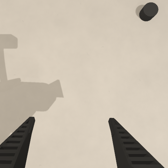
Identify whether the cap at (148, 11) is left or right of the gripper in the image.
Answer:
Right.
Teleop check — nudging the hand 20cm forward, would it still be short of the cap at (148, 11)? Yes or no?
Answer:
Yes.
